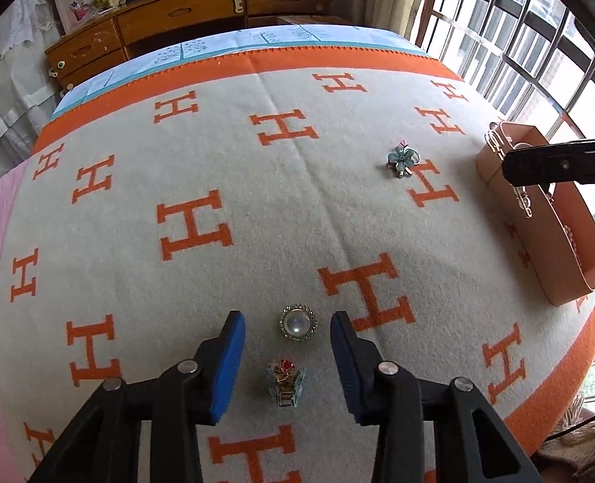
> Of the two, the surface at (144,396) and the surface at (217,140), which is closest to the camera?
[A] the surface at (217,140) [B] the surface at (144,396)
[B] the surface at (144,396)
> Judging from the image, how far is the surface at (327,118) from the surface at (485,380)?
[A] 12 centimeters [B] 48 centimeters [C] 24 centimeters
[C] 24 centimeters
> What's the depth to the surface at (327,118)?
[A] 14 centimeters [B] 10 centimeters [C] 21 centimeters [D] 30 centimeters
[C] 21 centimeters
